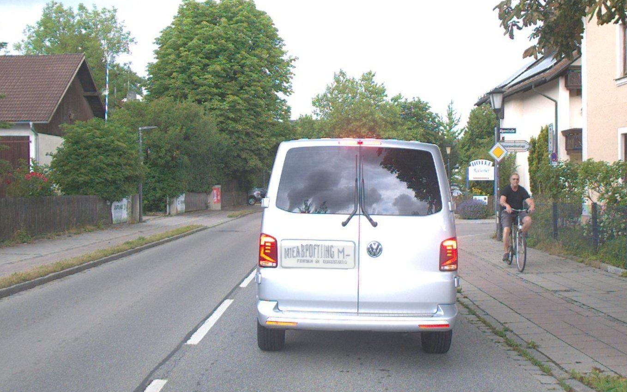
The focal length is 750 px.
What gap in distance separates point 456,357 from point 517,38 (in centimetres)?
364

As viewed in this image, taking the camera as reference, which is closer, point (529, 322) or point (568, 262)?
point (529, 322)

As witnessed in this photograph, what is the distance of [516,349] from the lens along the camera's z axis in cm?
735

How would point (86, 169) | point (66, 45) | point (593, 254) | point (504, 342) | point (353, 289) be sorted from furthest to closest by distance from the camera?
point (66, 45) → point (86, 169) → point (593, 254) → point (504, 342) → point (353, 289)

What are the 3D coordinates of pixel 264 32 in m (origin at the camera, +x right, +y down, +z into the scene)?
(-3.54, -11.22, 53.66)

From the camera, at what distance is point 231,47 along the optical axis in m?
50.6

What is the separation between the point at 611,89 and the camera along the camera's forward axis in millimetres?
20388

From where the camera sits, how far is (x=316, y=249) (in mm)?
6444

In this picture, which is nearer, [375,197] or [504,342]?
[375,197]

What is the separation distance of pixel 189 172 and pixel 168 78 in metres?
12.4

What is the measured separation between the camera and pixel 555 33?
7.63 metres

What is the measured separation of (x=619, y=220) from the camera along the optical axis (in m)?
14.6

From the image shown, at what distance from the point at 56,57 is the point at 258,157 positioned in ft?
47.0

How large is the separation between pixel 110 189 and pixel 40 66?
862 inches

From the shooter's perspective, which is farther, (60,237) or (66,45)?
(66,45)

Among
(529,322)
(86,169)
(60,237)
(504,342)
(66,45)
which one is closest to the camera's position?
(504,342)

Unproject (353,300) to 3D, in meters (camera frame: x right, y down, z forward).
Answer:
(0.34, 0.85, 6.33)

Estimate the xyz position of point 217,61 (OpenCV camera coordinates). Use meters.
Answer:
(-6.53, -8.69, 50.65)

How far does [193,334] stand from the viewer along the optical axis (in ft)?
26.2

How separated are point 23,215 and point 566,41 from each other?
15220 millimetres

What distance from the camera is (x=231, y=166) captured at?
50.6 metres

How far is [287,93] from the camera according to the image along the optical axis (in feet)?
184

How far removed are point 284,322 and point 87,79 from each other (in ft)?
142
